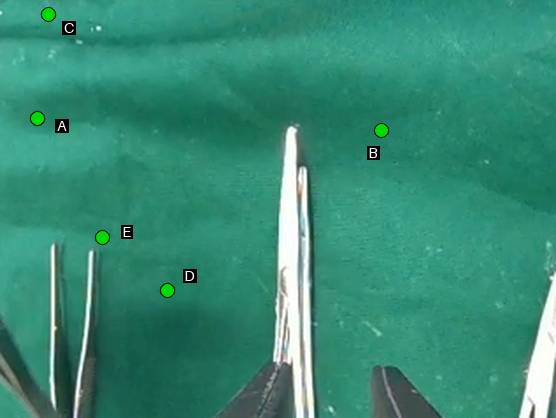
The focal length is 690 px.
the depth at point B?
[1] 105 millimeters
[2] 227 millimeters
[2]

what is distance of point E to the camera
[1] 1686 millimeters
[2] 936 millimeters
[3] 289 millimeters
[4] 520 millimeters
[3]

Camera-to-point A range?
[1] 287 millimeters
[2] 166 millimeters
[1]

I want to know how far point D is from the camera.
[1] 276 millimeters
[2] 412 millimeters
[1]

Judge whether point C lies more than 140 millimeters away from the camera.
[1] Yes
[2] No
[1]

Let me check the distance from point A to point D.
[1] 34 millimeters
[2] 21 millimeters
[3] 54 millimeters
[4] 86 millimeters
[4]

